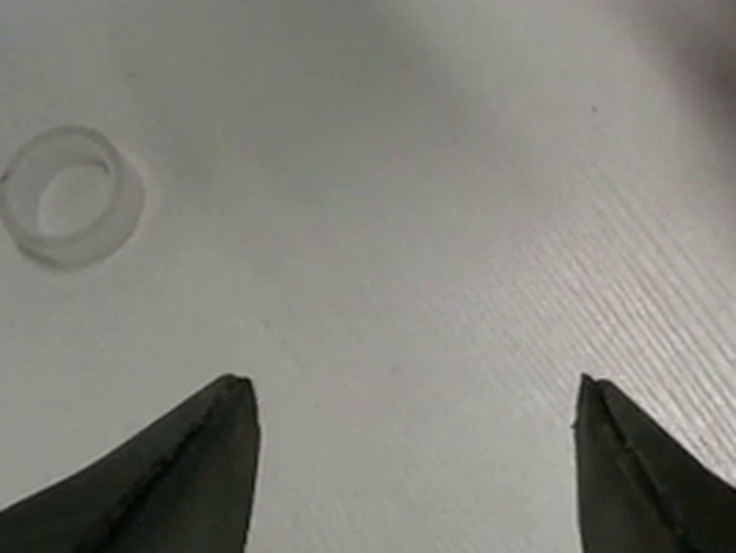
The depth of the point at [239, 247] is 0.415 meters.
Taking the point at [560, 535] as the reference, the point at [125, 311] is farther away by 0.062 meters.
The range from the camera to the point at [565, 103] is 0.405 meters.
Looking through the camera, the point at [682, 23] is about 0.405 meters away.
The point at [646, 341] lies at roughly 0.369 meters from the camera.
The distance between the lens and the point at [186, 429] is 0.125 meters.
